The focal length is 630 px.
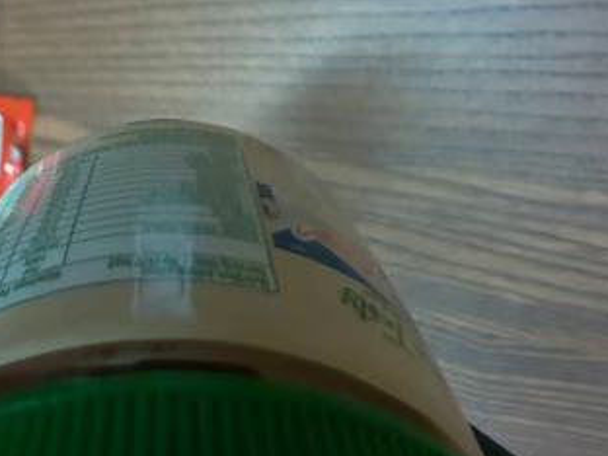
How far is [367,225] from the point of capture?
316 millimetres

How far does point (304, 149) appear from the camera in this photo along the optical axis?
1.018 ft

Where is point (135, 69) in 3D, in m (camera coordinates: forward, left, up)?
(0.308, 0.085, 0.081)

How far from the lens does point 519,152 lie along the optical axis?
303mm

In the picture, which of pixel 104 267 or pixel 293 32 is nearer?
pixel 104 267

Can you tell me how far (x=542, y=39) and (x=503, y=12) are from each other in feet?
0.066

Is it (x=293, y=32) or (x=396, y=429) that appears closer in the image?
(x=396, y=429)

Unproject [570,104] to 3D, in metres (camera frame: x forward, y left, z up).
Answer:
(0.297, -0.112, 0.054)

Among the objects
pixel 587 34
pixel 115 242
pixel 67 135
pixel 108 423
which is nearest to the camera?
pixel 108 423

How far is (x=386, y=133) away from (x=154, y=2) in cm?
13.0

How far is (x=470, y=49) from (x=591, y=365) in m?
0.153

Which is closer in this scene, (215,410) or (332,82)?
(215,410)

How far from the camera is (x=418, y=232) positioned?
314 mm

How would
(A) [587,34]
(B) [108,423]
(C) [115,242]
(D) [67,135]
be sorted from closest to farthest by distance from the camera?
(B) [108,423] < (C) [115,242] < (A) [587,34] < (D) [67,135]

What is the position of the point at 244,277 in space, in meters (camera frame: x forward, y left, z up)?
(0.073, 0.007, -0.006)

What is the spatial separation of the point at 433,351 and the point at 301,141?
12.0 centimetres

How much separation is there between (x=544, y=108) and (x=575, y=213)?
0.160ft

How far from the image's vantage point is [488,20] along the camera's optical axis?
0.959ft

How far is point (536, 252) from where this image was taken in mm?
312

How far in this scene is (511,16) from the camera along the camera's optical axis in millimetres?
291

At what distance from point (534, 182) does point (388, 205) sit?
0.063 meters

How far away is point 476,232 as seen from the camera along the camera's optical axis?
0.312 m

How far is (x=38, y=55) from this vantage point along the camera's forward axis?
1.020 ft
